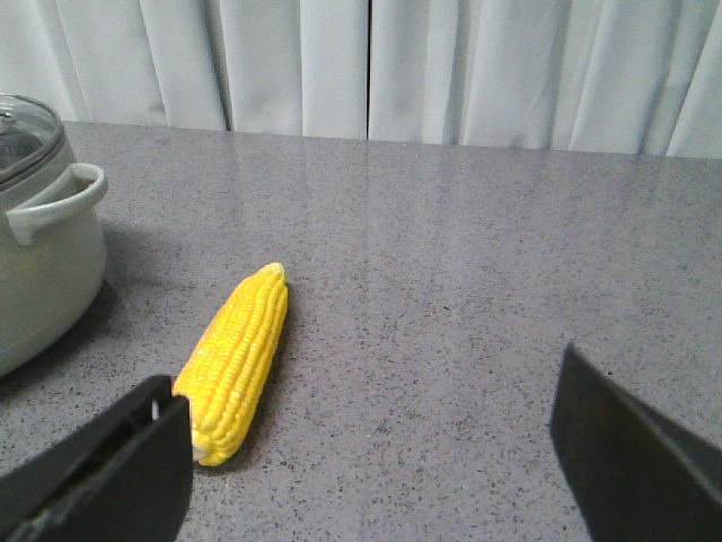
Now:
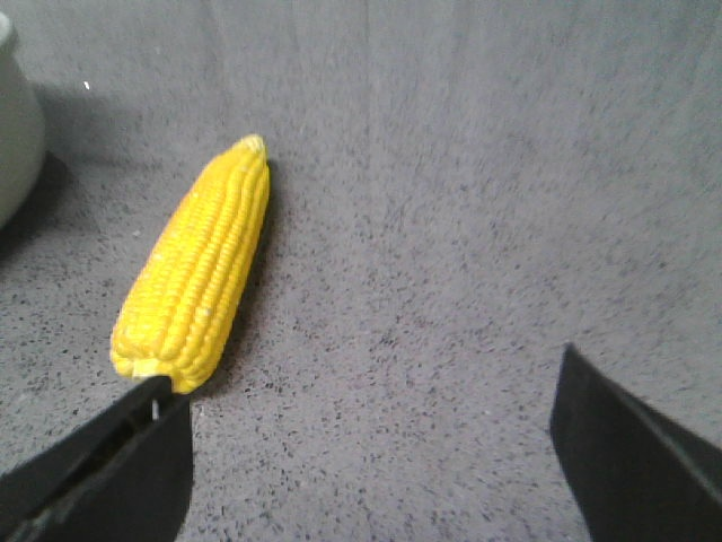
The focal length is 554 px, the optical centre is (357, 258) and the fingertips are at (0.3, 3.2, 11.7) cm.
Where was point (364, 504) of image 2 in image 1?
out of view
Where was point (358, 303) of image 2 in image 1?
[358, 398]
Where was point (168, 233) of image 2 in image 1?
[209, 333]
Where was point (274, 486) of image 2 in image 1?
out of view
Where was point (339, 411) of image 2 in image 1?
[341, 485]
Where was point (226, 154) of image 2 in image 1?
[254, 275]
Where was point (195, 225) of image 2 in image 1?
[231, 328]
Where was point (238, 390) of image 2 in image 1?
[257, 466]
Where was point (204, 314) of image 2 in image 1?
[237, 396]
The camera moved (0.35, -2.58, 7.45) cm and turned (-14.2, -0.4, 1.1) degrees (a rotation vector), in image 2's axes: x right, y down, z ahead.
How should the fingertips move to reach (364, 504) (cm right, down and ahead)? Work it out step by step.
In image 1: out of view, so can't triangulate
Depth ~ 23.9 cm
Right of the camera = (x - centre x) * depth / focal length = (364 - 357) * 23.9 / 554 = 0.3 cm
Down from the camera = (y - centre y) * depth / focal length = (504 - 258) * 23.9 / 554 = 10.6 cm
From the fingertips = (right, down, depth) - fingertips = (0.3, 10.6, 23.9) - (0.3, 3.2, 11.7) = (0.0, 7.4, 12.2) cm
Between the fingers? no
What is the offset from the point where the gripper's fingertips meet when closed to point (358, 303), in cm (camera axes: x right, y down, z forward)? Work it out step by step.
In image 1: (358, 398)
Lens distortion: small
With the camera's turn undone = (358, 398) rotated by (14.2, 0.4, -1.1) degrees = (363, 258)
Disparity in y = 258 - 303 = -45 px
Pixels from centre = 258 - 258 = 0 px
Depth = (focal length * move down - pixels from centre * move ahead) / disparity = (554 * (-2.58) - 0 * 7.45) / (-45) = (-1429.32 - 0) / (-45) = -1429.32 / (-45) = 31.8 cm
Right of the camera = (x - centre x) * depth / focal length = (358 - 357) * 31.8 / 554 = 0.1 cm
Down from the camera = (y - centre y) * depth / focal length = (303 - 258) * 31.8 / 554 = 2.6 cm
From the fingertips = (right, down, depth) - fingertips = (0.1, 2.6, 31.8) - (0.3, 3.2, 11.7) = (-0.2, -0.6, 20.1) cm
Between the fingers? no
